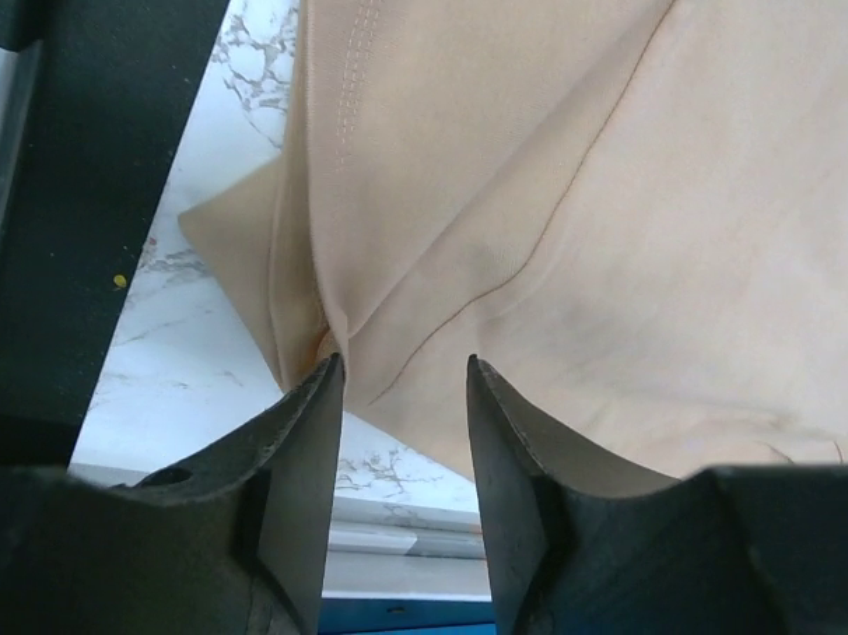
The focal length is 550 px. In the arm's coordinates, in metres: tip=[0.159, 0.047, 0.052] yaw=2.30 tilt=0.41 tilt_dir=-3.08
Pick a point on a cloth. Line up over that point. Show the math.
Cloth: at (578, 174)
Spot straight below the gripper: (373, 304)
Gap right in the image ≈ 0.069 m
Gap up in the image ≈ 0.039 m
Image right, in the arm's axes = (cos(yaw), sin(yaw)) = (cos(2.30), sin(2.30)) = (-0.666, 0.746)
Image up, in the arm's axes = (-sin(yaw), cos(yaw)) = (-0.746, -0.666)
Move = gap right * image right + gap up * image up = 0.069 * (-0.666, 0.746) + 0.039 * (-0.746, -0.666) = (-0.075, 0.026) m
New position = tip + move = (0.159, 0.047) + (-0.075, 0.026) = (0.084, 0.073) m
Length of the move = sqrt((-0.075)^2 + 0.026^2) = 0.079 m
Lined up before moving (within 0.02 m)? 0.079 >= 0.02, so no
